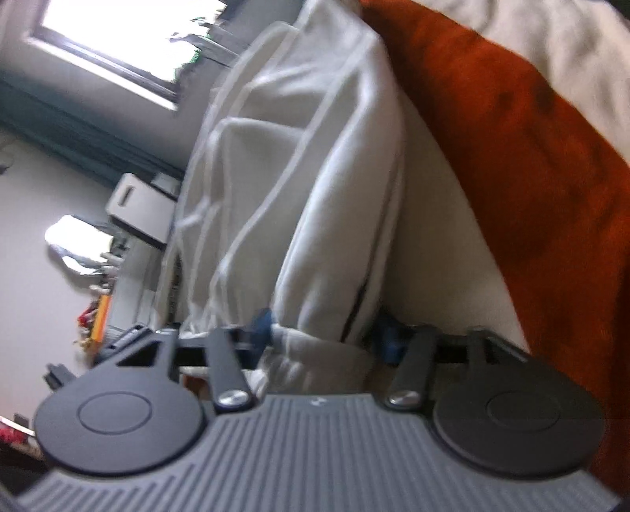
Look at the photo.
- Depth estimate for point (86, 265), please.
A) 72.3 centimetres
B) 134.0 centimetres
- B
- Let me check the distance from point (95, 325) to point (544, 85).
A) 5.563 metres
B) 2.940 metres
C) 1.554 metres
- C
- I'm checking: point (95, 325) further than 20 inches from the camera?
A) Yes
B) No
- A
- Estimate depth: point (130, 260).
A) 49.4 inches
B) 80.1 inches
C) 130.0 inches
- A
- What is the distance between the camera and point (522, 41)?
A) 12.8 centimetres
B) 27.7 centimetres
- A
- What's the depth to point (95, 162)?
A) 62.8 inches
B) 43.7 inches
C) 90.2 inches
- A
